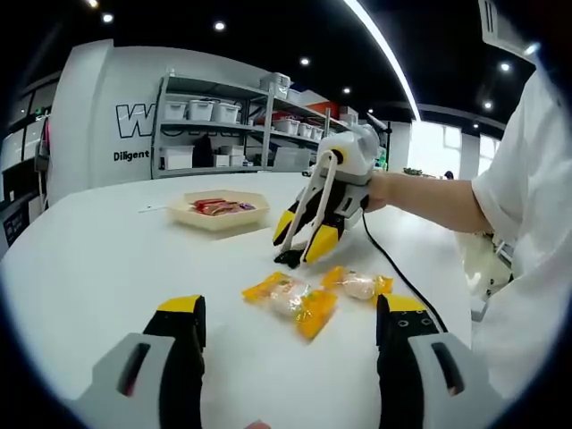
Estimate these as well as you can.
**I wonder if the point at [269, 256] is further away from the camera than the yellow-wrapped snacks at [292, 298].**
Yes

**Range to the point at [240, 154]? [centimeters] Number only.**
256.1

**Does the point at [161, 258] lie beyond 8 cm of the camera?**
Yes

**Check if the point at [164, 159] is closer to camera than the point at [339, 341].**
No

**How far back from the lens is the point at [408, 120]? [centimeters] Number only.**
382.7

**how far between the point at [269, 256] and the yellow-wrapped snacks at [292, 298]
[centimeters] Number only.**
9.7

